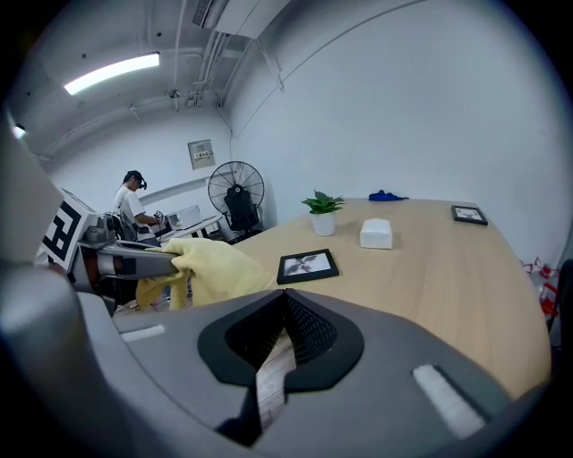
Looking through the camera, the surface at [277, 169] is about 171.3 centimetres away.
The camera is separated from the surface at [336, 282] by 28.0 centimetres.
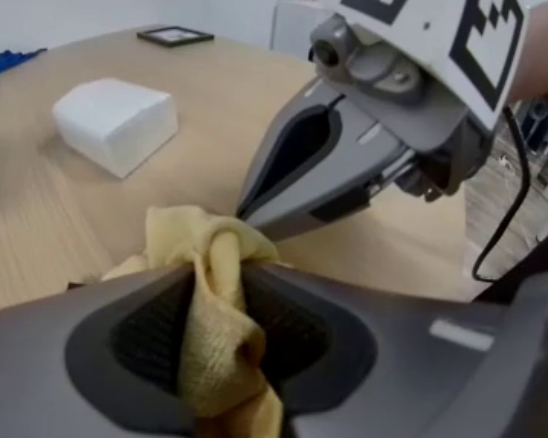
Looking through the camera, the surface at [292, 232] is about 14.5 centimetres away.
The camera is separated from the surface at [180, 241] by 12.1 centimetres.
